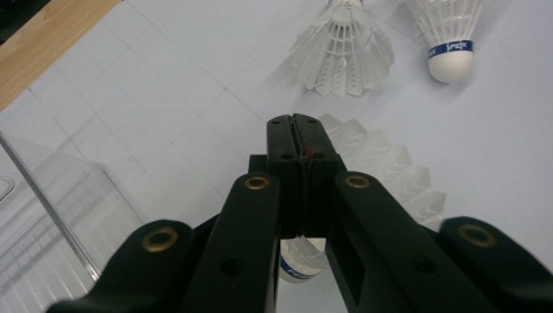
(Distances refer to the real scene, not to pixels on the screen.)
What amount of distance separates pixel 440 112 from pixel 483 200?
63mm

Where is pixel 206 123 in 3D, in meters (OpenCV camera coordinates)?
(-0.055, -0.027, 0.223)

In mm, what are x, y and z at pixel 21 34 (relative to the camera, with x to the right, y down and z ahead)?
(-275, -132, 303)

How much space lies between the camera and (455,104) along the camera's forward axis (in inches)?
7.65

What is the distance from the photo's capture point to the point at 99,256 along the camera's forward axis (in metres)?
0.21

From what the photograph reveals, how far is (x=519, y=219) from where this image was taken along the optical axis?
17.0 centimetres

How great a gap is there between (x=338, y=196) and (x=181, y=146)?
0.17 m

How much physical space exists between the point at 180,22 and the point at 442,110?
228 mm

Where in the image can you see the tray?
(59, 221)

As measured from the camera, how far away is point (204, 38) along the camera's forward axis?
244 mm

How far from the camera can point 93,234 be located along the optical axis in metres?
0.21

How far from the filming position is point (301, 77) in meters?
0.22

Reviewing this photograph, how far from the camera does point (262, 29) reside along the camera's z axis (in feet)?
0.78

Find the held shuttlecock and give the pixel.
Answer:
(391,170)

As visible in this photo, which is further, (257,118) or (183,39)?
(183,39)

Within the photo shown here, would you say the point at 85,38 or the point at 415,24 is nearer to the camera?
the point at 415,24

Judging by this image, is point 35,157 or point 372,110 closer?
point 372,110

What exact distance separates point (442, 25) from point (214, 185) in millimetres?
187

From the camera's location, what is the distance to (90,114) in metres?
0.24
